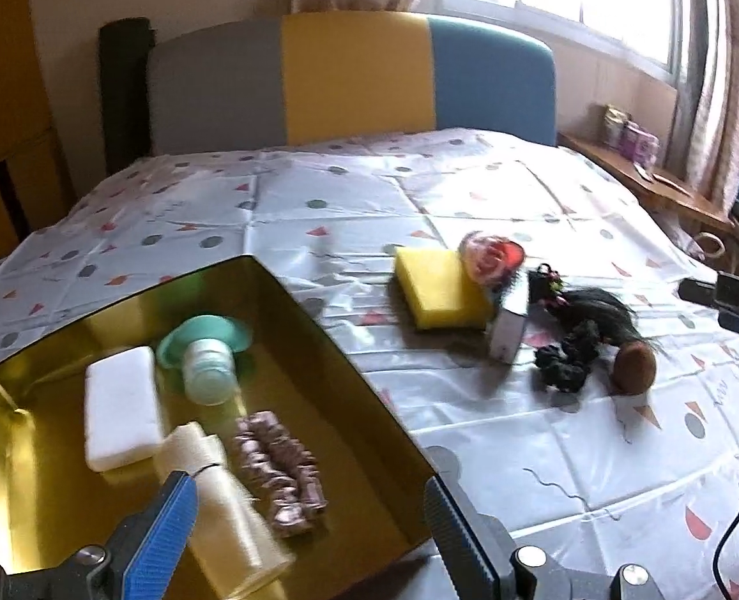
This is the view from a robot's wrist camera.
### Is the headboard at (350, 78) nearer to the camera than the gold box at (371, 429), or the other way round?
the gold box

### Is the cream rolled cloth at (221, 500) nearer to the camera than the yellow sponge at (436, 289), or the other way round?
the cream rolled cloth

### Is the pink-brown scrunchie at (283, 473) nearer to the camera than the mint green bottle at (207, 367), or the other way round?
the pink-brown scrunchie

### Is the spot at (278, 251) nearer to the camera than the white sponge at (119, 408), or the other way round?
the white sponge at (119, 408)

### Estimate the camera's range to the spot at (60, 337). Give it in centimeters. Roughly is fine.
about 26 centimeters

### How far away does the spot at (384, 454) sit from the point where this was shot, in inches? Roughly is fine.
about 9 inches

